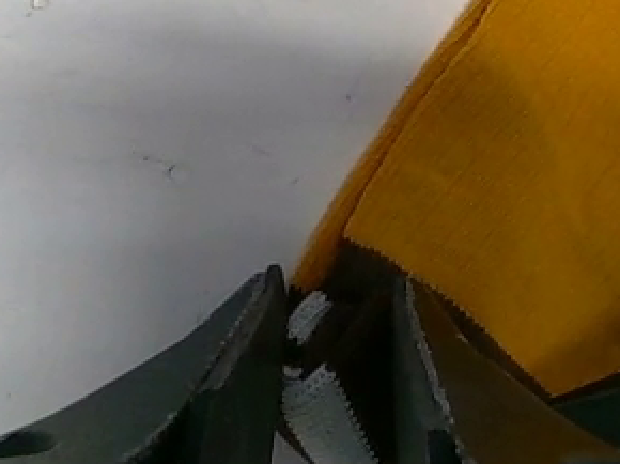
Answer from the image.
measured depth of the spot at pixel <1, 364>: 13.9 centimetres
closest between the spot at pixel <370, 140> and the spot at pixel <261, 458>: The spot at pixel <261, 458>
closest between the spot at pixel <187, 351> and the spot at pixel <368, 338>: The spot at pixel <187, 351>
d(the spot at pixel <368, 338>, the spot at pixel <187, 351>): 5.1 centimetres
